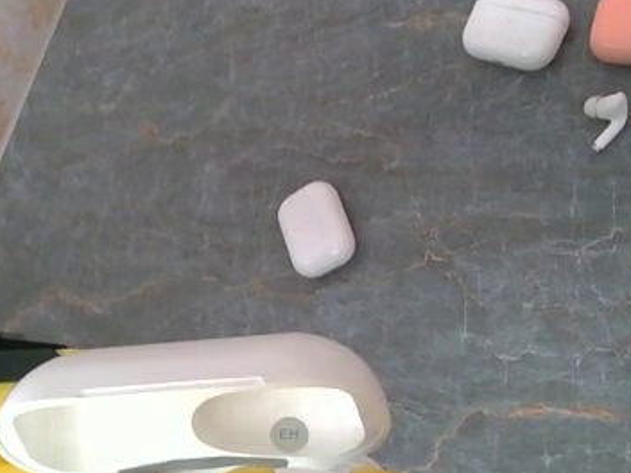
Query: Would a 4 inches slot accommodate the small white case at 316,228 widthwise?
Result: Yes
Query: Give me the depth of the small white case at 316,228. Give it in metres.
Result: 0.447
